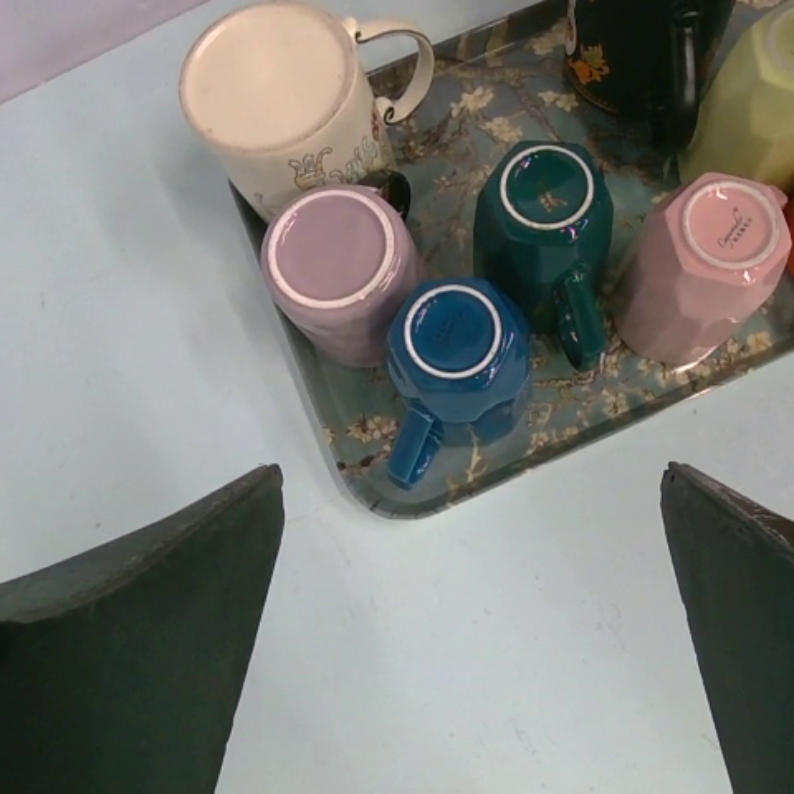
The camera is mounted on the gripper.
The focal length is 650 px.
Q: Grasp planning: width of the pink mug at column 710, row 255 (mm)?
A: The estimated width of the pink mug at column 710, row 255 is 71 mm.
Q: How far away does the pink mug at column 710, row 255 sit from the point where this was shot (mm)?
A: From the lens, the pink mug at column 710, row 255 is about 313 mm away.
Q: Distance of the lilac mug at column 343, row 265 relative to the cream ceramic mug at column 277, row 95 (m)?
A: The direct distance between the cream ceramic mug at column 277, row 95 and the lilac mug at column 343, row 265 works out to 0.099 m.
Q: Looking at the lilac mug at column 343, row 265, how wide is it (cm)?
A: The physical width of the lilac mug at column 343, row 265 comes out to 8.5 cm.
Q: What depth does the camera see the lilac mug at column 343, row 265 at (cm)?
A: The lilac mug at column 343, row 265 sits 35.0 cm from the camera.
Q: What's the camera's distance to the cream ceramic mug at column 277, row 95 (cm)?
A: Along the camera's viewing axis, the cream ceramic mug at column 277, row 95 is 34.9 cm out.
